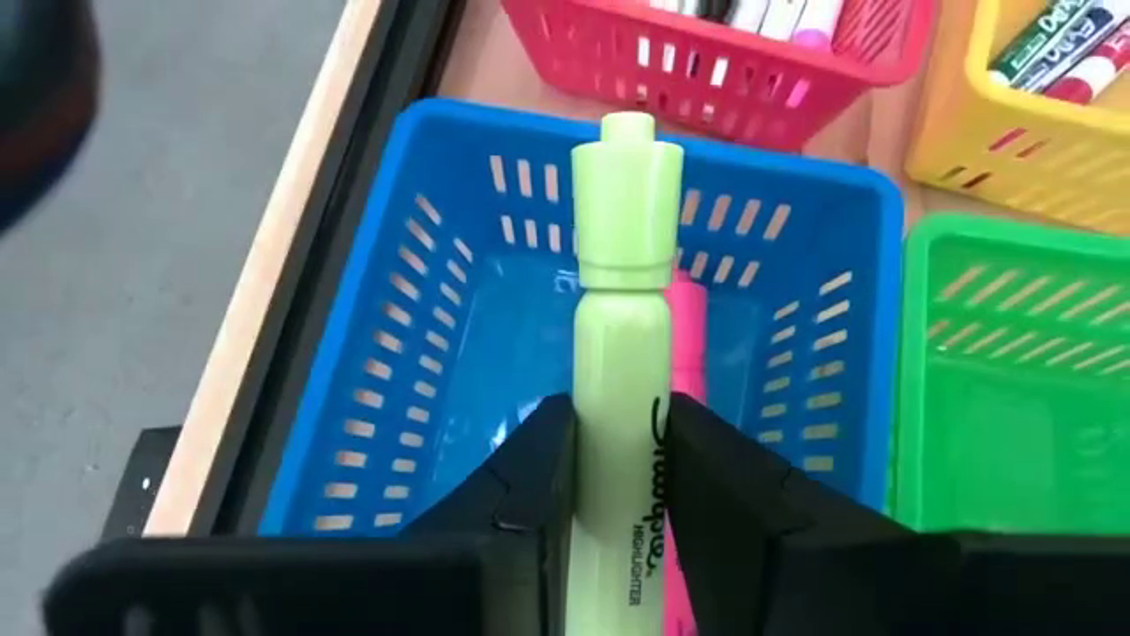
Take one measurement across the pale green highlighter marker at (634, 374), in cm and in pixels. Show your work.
Real size ≈ 1.6 cm
Opposite edges: (573, 374), (668, 375)
Apparent size = √((668 - 573)² + (375 - 374)²) = 95 px
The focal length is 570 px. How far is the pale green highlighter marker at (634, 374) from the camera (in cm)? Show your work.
Distance = focal length · real size / apparent size = 570 · 1.6 / 95 = 9.6 cm
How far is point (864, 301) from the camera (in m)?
0.118
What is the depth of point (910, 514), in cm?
10.3
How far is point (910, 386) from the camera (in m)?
0.109
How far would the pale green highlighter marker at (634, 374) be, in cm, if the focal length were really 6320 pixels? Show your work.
Distance = focal length · real size / apparent size = 6320 · 1.6 / 95 = 106.4 cm
